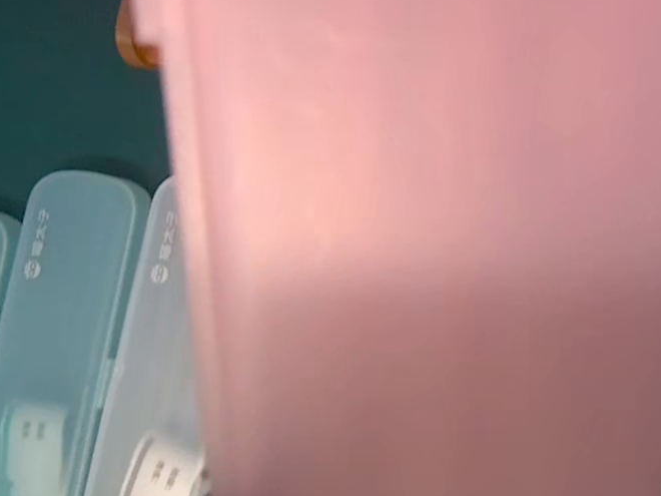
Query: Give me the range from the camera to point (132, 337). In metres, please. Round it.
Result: It's about 0.44 meters away.
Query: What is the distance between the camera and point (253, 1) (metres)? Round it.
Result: The depth is 0.06 meters.
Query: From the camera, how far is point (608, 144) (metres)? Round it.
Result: Close to 0.06 meters.
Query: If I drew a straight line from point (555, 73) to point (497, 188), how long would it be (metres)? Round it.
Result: It comes to 0.01 meters.
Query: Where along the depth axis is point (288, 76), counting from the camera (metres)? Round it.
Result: It's roughly 0.06 meters from the lens.
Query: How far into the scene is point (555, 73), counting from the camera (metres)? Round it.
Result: It's about 0.06 meters away.
